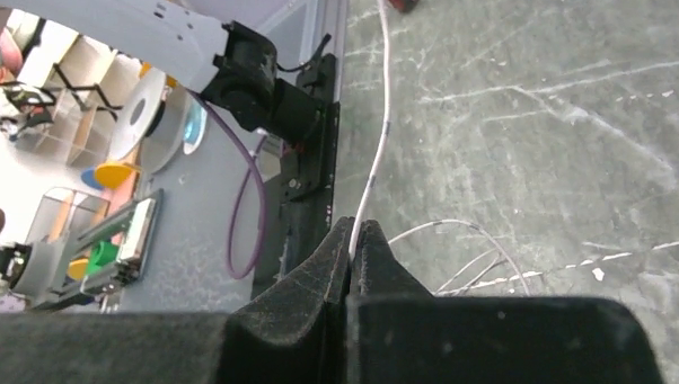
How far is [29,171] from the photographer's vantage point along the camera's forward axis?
2554 mm

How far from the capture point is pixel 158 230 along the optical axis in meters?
0.838

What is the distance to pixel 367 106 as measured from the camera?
545mm

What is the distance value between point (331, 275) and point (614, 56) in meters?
0.340

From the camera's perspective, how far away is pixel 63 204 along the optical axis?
8.121 feet

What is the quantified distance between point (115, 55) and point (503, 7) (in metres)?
2.955

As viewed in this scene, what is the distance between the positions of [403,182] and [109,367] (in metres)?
0.433

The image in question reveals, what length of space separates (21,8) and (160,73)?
0.501 metres

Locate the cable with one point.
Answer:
(387, 103)

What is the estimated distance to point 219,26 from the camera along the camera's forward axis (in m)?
0.493

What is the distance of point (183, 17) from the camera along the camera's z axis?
47.5 centimetres

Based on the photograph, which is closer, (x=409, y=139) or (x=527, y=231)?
(x=527, y=231)

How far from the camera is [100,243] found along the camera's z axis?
99.2 cm

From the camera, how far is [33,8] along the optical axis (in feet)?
1.393

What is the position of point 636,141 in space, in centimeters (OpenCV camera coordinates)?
(19.9, -3.4, 31.0)

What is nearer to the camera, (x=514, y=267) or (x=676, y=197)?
(x=676, y=197)

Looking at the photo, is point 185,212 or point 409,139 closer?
point 409,139

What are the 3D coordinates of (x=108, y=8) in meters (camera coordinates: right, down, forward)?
(-0.201, -0.161, 0.436)
